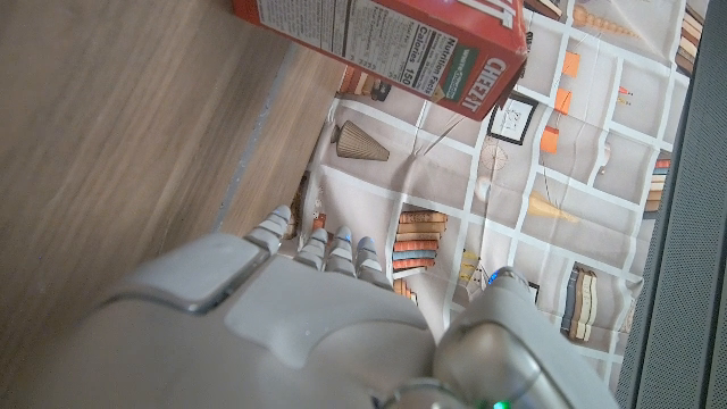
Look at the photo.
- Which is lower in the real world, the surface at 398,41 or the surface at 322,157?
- The surface at 322,157
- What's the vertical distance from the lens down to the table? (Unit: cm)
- 12.5 centimeters
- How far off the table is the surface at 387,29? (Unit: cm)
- 10.7 centimeters
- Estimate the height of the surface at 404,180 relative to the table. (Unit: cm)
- 20.8 centimeters
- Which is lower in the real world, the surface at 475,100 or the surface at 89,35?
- The surface at 89,35
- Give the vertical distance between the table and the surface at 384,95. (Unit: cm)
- 10.2 centimeters
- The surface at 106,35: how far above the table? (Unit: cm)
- 0.0 centimeters
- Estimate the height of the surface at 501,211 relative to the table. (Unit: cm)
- 43.9 centimeters
